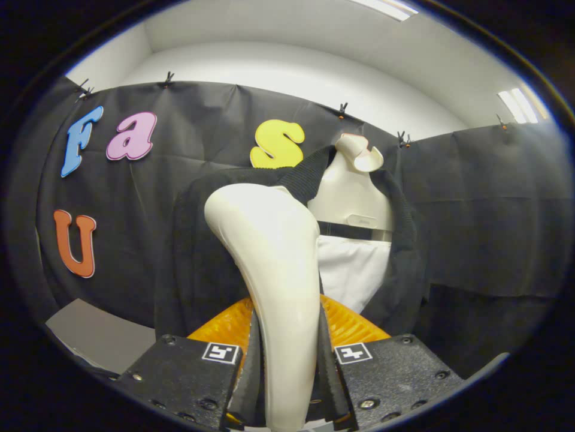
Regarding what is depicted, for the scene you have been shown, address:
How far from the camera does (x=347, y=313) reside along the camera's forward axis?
0.339ft

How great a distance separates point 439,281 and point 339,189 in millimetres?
649

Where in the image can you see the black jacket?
(197,258)

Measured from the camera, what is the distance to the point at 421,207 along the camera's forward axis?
2.299 ft

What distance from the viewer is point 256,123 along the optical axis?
625mm

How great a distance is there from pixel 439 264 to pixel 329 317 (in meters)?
0.71

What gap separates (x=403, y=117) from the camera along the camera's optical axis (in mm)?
866

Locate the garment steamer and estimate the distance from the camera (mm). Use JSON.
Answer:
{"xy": [275, 270], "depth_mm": 106}

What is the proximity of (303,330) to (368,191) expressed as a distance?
207mm

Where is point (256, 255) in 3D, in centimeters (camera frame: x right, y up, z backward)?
(-1.7, -2.6, -10.7)

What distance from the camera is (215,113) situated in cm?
54.8

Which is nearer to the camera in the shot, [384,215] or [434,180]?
[384,215]

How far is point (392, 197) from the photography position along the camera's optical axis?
0.24 metres

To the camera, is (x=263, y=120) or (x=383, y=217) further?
(x=263, y=120)

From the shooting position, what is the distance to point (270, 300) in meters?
0.10

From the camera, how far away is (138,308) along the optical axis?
17.16 inches

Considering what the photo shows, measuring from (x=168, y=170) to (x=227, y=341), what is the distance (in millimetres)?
570

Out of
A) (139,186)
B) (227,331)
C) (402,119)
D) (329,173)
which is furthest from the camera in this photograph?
(402,119)

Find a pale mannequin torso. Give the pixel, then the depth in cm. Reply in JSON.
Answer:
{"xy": [350, 192], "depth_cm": 23.1}

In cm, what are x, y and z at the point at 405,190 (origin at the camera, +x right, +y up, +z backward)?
(55.8, 14.5, -81.0)
